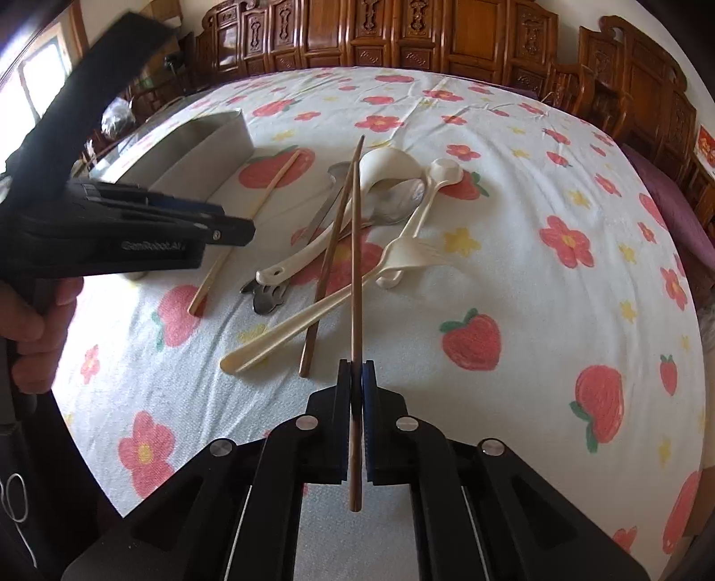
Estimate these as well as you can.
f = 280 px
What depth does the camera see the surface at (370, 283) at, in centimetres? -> approximately 16.0 cm
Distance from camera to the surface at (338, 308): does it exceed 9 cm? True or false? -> true
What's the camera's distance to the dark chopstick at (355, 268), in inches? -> approximately 5.7 in
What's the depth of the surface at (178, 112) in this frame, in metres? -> approximately 0.525 m
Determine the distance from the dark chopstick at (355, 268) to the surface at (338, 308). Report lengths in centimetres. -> approximately 2.5 cm
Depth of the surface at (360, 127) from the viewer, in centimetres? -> approximately 27.5 cm
